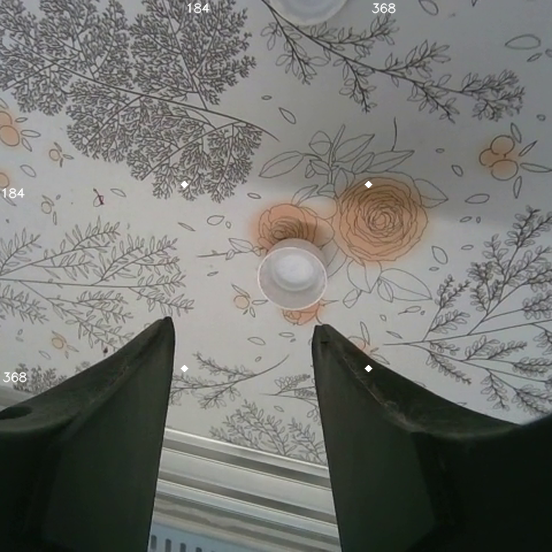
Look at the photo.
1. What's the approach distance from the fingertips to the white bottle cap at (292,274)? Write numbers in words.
fifty-six millimetres
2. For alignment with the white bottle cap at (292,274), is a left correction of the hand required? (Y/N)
N
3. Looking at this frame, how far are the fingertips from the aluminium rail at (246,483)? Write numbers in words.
one hundred seventy-four millimetres
